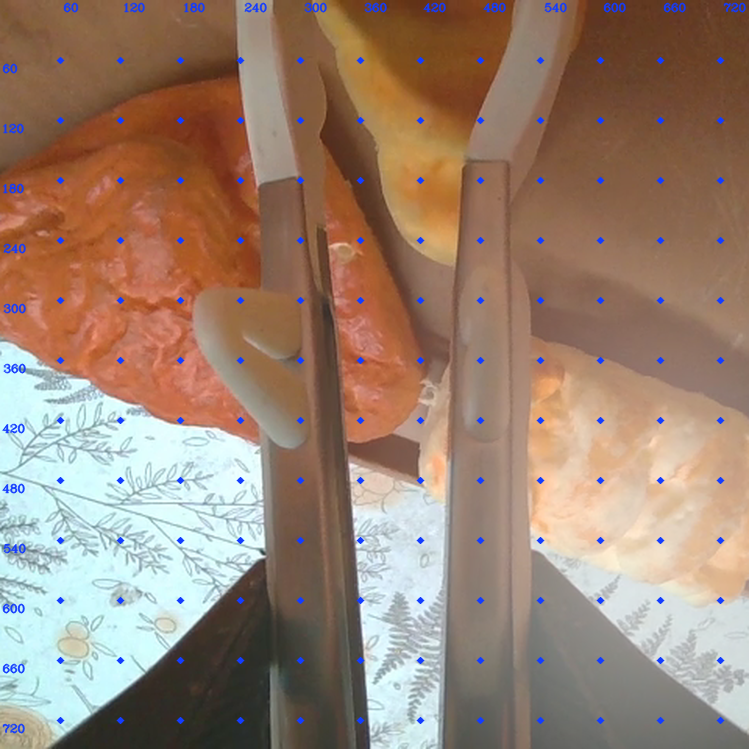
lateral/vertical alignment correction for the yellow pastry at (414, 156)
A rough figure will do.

right: 4 millimetres and up: 55 millimetres

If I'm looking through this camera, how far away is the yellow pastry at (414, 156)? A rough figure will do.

135 millimetres

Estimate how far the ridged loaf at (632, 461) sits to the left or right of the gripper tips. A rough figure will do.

right: 64 millimetres

